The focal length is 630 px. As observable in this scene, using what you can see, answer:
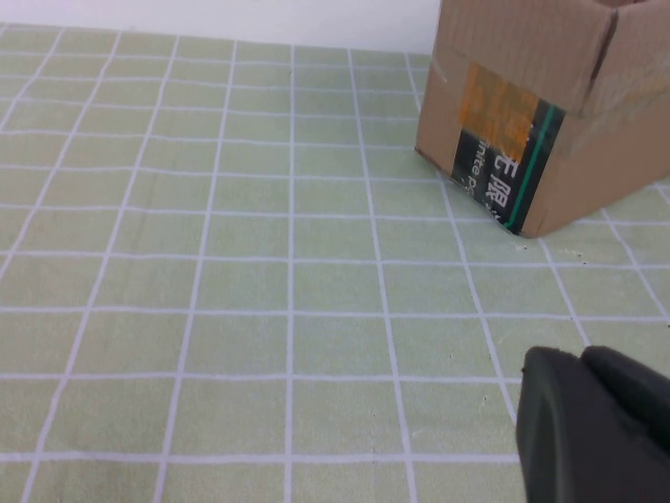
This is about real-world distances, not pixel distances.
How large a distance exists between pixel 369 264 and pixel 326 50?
0.302 meters

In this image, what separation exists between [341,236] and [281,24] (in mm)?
293

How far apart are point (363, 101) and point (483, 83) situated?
0.161 metres

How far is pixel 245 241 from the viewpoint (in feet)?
1.279

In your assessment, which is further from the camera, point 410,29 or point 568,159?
point 410,29

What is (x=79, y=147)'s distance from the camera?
1.543ft

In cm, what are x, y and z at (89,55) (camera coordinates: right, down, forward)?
(-22.1, -18.8, 58.4)

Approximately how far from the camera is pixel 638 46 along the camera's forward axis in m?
0.329

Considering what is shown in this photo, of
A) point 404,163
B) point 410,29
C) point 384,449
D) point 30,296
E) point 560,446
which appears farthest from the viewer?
point 410,29

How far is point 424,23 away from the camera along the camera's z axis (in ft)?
1.913

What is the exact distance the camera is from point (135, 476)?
27.1cm

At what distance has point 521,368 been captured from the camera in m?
0.314

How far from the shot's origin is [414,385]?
306mm

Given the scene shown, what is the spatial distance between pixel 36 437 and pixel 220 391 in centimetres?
8.3

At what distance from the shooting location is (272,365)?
316 millimetres

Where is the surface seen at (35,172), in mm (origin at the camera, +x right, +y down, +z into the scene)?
(-206, -61, 445)

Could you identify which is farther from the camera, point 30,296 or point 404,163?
point 404,163

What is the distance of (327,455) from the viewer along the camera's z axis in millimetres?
278

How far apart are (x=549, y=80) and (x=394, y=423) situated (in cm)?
19.9

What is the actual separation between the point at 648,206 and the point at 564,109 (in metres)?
0.128

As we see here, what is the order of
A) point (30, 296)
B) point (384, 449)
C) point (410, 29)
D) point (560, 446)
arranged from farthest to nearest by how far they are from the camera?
point (410, 29)
point (30, 296)
point (384, 449)
point (560, 446)

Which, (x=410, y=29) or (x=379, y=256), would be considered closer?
(x=379, y=256)

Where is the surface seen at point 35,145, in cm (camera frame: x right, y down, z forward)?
(-21.9, -8.5, 47.2)
